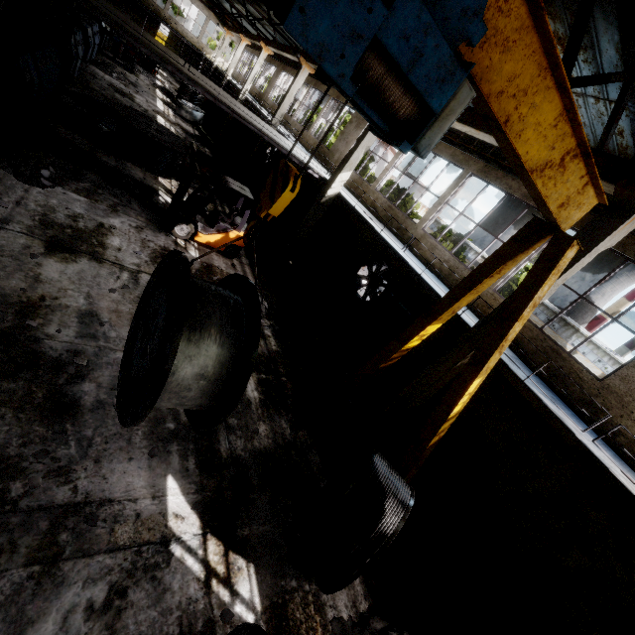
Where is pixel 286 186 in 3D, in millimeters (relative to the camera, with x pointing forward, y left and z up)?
(2922, 288, 1210)

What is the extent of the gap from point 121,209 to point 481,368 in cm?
1078

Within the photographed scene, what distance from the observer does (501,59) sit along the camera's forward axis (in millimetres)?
3021

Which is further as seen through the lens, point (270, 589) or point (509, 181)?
point (509, 181)

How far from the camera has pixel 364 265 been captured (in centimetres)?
1481

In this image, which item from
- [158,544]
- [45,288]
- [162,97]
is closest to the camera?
[158,544]

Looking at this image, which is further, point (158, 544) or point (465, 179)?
point (465, 179)

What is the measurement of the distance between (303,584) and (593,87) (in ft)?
38.0

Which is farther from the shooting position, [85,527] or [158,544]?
[158,544]

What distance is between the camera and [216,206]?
1507 centimetres

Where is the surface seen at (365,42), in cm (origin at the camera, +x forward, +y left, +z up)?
(230, -35, 200)

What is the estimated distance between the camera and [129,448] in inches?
195

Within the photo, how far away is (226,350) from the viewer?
11.6 ft

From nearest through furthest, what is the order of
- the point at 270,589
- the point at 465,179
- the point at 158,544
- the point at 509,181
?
1. the point at 158,544
2. the point at 270,589
3. the point at 509,181
4. the point at 465,179

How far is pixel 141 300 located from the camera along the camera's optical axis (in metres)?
4.44

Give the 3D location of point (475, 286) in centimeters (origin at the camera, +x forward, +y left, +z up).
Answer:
(610, -304, 60)

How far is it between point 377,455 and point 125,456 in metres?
3.93

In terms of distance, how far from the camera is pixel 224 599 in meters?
4.29

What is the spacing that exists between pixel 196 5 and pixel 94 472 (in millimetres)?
52567

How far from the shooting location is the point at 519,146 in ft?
12.4

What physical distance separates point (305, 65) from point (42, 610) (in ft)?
76.2

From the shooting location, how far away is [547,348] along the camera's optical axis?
8719 millimetres

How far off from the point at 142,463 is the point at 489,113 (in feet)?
21.2
